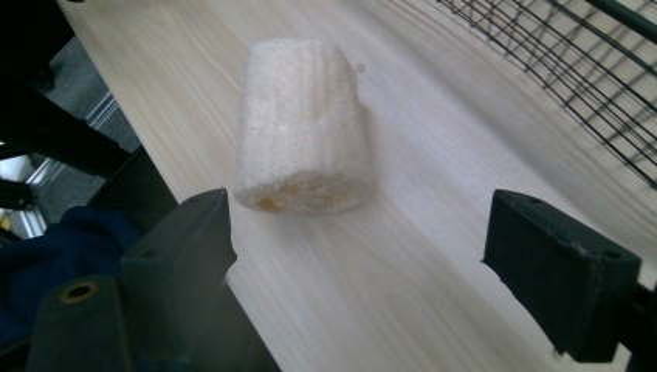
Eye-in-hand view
<question>Looking at the picture, what's the actual width of the pale sponge (m)? Number only.</question>
<answer>0.057</answer>
<question>Measure longest side of the pale sponge. In m, please. Number only.</question>
<answer>0.086</answer>
